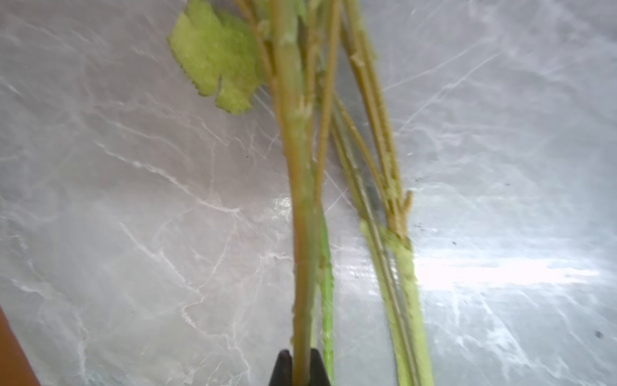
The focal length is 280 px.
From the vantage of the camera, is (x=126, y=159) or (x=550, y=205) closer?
(x=550, y=205)

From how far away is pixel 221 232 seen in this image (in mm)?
150

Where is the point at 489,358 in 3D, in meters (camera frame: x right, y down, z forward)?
(0.096, 0.083, 0.146)

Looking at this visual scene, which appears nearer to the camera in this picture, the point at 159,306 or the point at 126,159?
the point at 126,159

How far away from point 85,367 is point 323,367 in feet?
0.743

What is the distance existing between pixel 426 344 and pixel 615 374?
8.9cm

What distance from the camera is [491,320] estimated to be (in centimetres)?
14.0

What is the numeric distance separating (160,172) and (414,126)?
0.421ft

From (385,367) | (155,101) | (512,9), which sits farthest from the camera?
(385,367)

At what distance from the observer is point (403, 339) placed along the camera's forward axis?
14.9 cm

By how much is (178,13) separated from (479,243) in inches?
6.58

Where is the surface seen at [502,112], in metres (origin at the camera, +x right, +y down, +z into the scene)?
(0.078, -0.030, 0.115)

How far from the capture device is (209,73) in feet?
0.398

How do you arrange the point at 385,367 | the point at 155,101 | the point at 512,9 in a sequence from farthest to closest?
the point at 385,367, the point at 155,101, the point at 512,9

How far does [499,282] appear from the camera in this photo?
0.134 metres

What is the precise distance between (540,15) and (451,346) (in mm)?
144

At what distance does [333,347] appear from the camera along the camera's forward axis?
159mm

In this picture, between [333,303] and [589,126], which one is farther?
[333,303]

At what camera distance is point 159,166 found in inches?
5.73

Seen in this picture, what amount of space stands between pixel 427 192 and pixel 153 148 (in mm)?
138

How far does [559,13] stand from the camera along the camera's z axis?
104 mm

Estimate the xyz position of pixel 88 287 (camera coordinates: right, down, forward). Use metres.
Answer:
(-0.147, 0.060, 0.178)

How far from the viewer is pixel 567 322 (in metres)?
0.134
